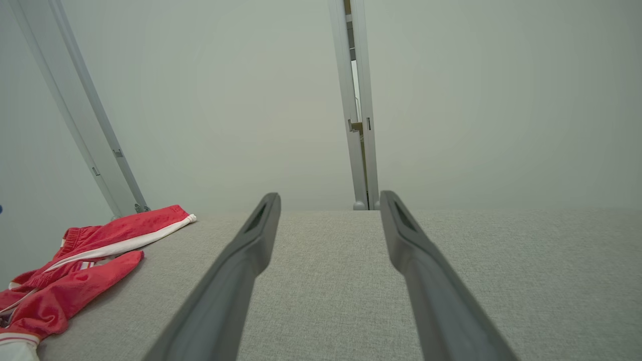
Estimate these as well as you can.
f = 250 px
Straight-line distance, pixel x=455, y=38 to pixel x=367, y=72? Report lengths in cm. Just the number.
20.8

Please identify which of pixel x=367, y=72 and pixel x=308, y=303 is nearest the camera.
pixel x=308, y=303

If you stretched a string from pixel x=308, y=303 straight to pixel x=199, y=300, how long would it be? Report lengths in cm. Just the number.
25.2

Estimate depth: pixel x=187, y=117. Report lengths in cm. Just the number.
85.1

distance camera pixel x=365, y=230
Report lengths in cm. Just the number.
41.2

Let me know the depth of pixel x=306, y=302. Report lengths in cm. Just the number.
29.0

